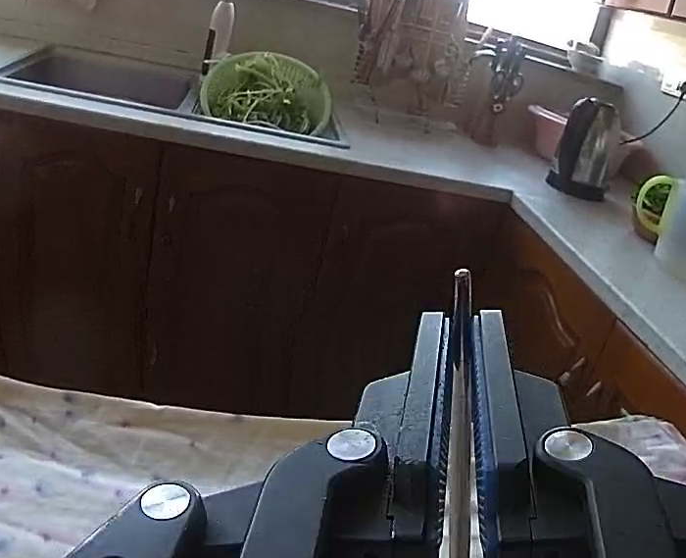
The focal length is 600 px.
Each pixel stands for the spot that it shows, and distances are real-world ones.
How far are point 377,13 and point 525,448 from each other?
4.795ft

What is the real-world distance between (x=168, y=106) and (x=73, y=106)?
13.57 inches

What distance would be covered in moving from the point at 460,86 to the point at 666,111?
607mm

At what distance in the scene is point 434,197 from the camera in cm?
120.7

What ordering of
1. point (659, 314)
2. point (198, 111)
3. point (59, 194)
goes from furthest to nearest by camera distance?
1. point (198, 111)
2. point (59, 194)
3. point (659, 314)

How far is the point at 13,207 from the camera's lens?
1.106 metres

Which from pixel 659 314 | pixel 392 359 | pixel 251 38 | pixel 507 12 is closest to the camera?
pixel 659 314

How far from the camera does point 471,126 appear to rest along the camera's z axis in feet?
5.097

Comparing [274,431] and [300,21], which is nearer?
[274,431]

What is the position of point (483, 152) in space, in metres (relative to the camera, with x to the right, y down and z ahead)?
(0.345, -0.311, 1.443)

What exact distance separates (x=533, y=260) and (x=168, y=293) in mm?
743

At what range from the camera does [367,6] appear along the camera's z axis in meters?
1.404

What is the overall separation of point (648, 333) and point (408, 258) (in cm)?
59.2

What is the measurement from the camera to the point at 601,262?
0.943 m

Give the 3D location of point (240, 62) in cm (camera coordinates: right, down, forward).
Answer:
(-25.4, -49.8, 135.3)

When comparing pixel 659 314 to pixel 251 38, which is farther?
pixel 251 38

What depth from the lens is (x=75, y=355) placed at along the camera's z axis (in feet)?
4.229

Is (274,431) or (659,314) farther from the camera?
(659,314)

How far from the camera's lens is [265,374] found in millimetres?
1370

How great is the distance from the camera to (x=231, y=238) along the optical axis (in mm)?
1200

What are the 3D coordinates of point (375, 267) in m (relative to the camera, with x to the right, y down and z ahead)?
(0.068, -0.025, 1.271)

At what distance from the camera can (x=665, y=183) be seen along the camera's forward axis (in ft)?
3.114

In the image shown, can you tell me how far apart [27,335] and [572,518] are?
140.4 centimetres
